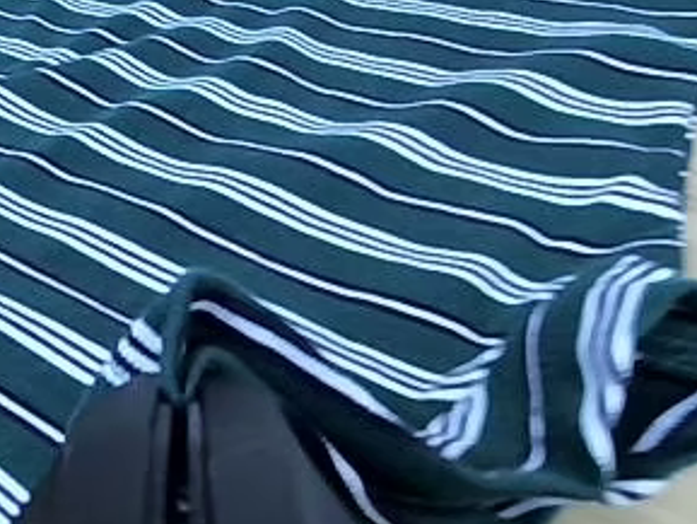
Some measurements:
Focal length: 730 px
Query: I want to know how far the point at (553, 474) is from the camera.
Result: 11.5 centimetres.
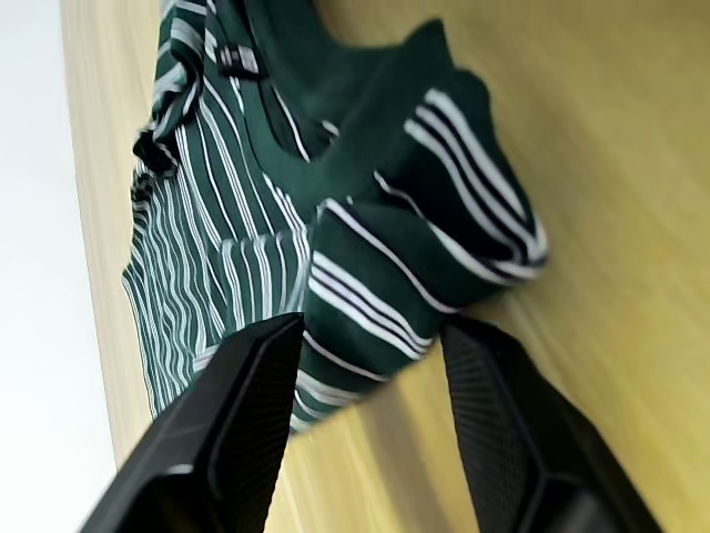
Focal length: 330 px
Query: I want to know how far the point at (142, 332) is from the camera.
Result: 35.4 centimetres.
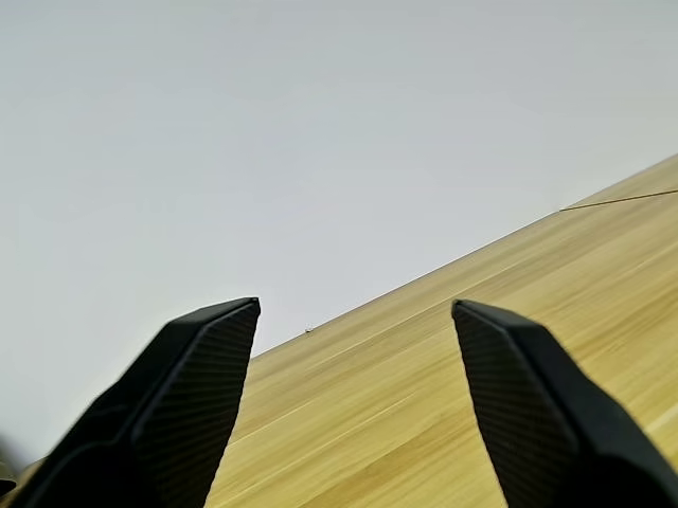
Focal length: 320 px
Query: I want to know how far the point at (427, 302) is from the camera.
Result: 67.2 centimetres.
